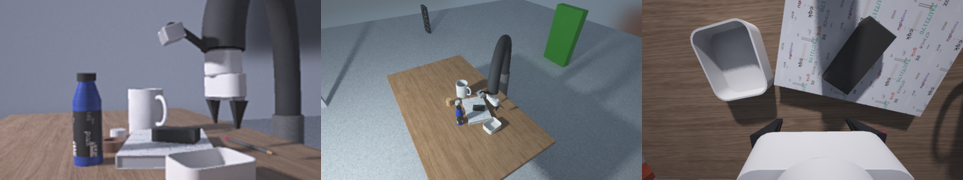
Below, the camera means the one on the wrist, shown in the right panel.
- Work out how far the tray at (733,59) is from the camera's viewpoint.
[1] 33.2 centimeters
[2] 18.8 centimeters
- [2] 18.8 centimeters
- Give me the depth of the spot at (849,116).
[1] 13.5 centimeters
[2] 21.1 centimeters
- [2] 21.1 centimeters
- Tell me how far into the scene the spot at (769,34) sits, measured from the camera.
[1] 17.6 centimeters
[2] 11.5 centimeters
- [1] 17.6 centimeters
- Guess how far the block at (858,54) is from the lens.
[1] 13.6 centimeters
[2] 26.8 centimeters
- [1] 13.6 centimeters
